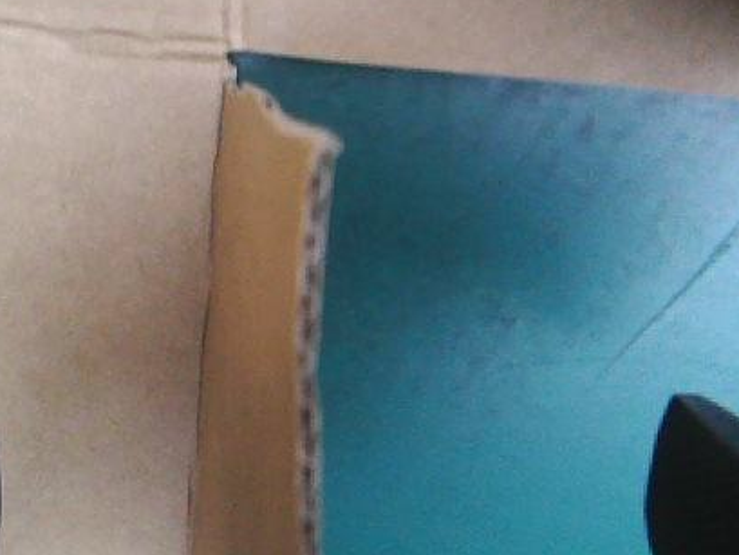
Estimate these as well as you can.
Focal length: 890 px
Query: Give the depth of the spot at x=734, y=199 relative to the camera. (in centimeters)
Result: That's 14.7 cm.
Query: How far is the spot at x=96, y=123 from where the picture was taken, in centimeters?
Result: 14.3 cm.
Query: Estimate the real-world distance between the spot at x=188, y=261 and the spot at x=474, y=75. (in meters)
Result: Roughly 0.057 m in a straight line.
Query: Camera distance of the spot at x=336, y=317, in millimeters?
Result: Its depth is about 157 mm.
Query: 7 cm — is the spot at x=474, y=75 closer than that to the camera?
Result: No.
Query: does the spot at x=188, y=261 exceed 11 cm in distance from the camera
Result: Yes.
